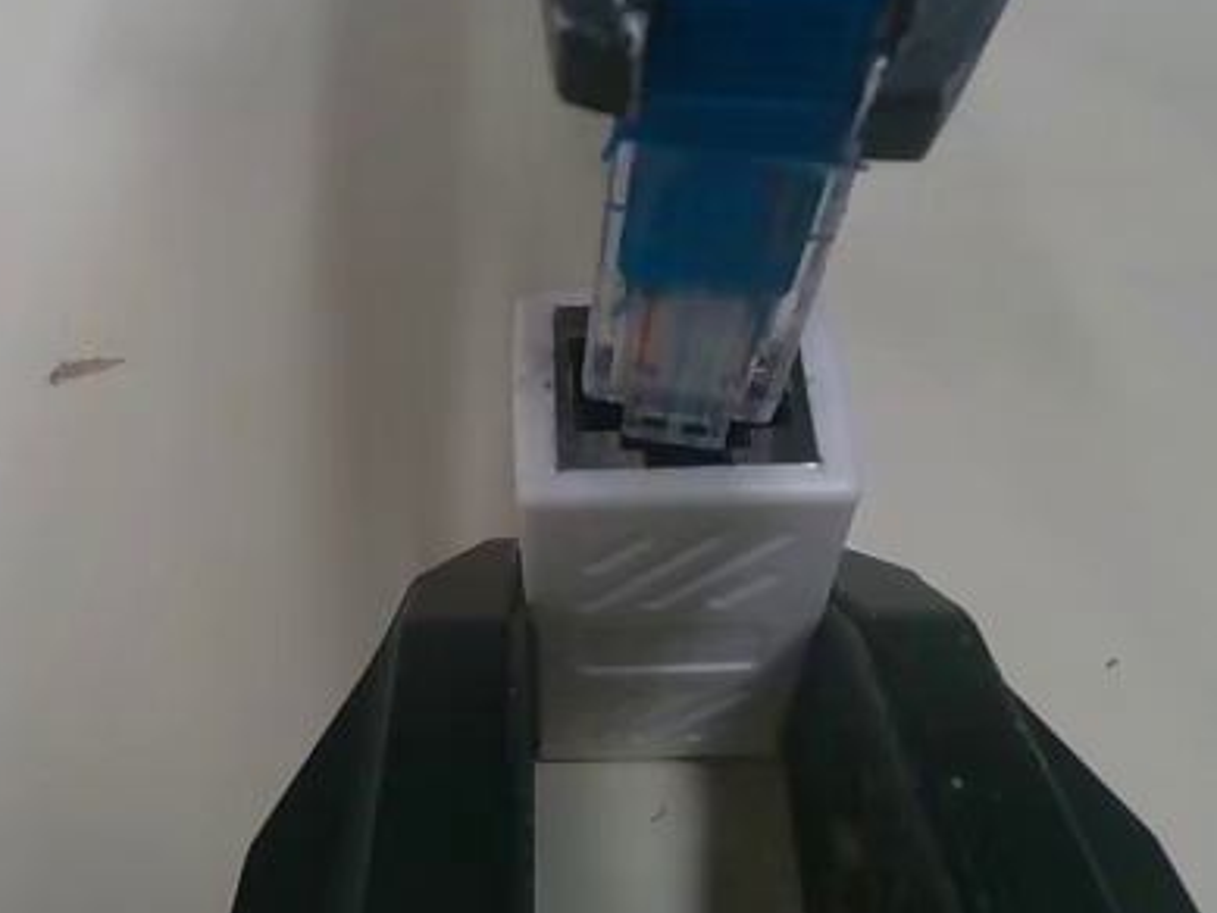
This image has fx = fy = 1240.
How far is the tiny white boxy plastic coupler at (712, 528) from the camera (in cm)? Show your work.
Physical size ≈ 2.0 cm
Edges: (520, 528), (849, 528)
Apparent size = 849 - 520 = 329 px
Distance from the camera = focal length · physical size / apparent size = 1240 · 2.0 / 329 = 7.5 cm
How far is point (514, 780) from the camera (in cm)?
6.7
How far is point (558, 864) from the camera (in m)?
0.092
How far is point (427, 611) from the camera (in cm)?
8.0
